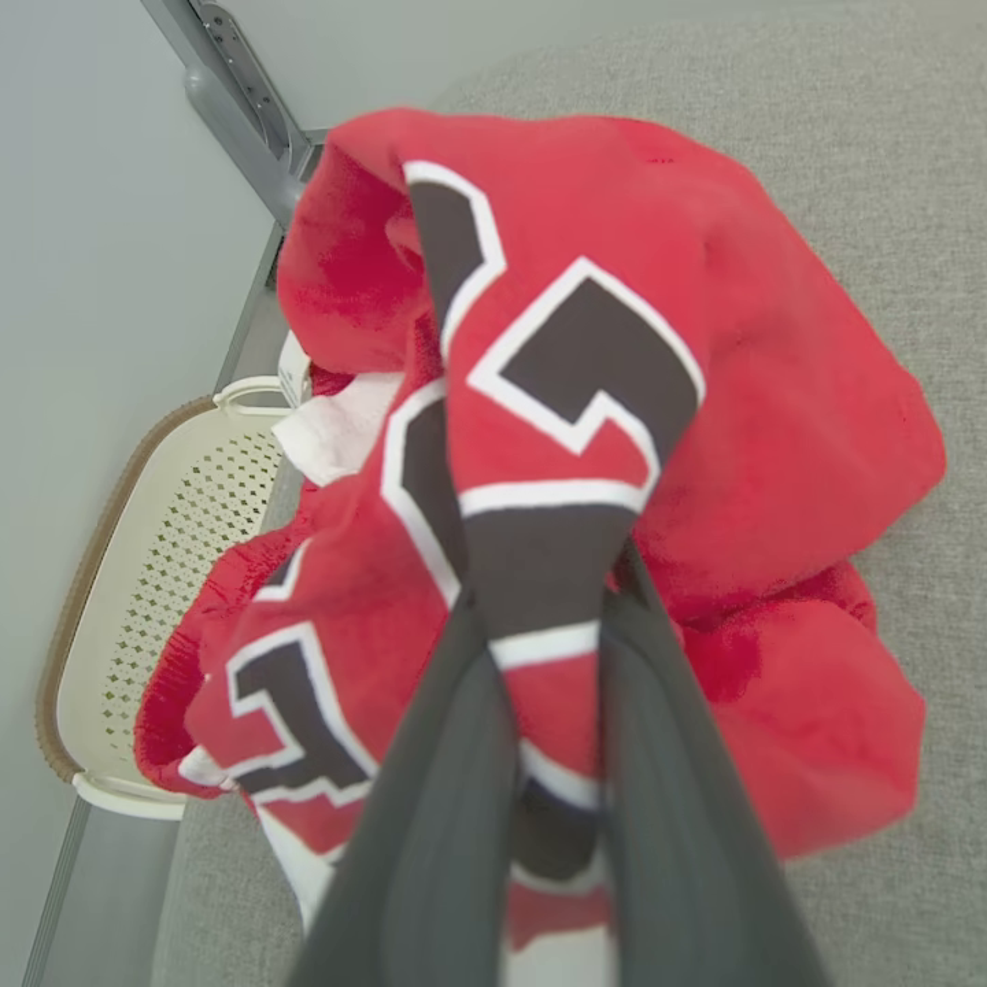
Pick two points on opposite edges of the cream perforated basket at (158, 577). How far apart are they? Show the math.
Real span ~ 30.7 cm
Endpoints: (94, 805), (210, 398)
Span in the image = sqrt((210 - 94)**2 + (805 - 398)**2) = 423 px
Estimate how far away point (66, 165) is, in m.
0.478
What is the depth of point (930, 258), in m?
0.224
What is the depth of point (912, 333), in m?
0.214
